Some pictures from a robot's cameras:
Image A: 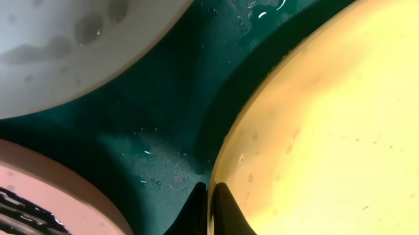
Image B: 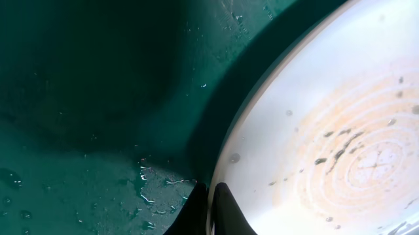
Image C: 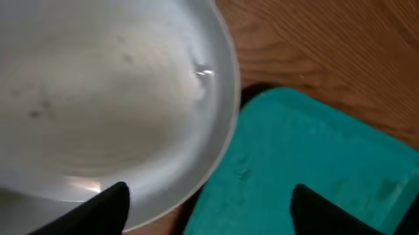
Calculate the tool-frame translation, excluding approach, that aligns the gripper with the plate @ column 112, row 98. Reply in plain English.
6.6cm left and 2.1cm up in the gripper's own frame.
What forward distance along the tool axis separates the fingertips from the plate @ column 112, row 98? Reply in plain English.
Looks like 6.4cm.
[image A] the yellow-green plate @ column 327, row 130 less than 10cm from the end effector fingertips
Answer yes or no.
Yes.
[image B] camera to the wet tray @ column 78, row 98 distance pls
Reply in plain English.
Somewhere near 7.4cm.
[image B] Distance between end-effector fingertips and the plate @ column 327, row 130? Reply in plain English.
Around 6.0cm, I'd say.
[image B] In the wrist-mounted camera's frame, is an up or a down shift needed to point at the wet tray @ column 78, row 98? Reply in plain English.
Up, as the camera sees it.
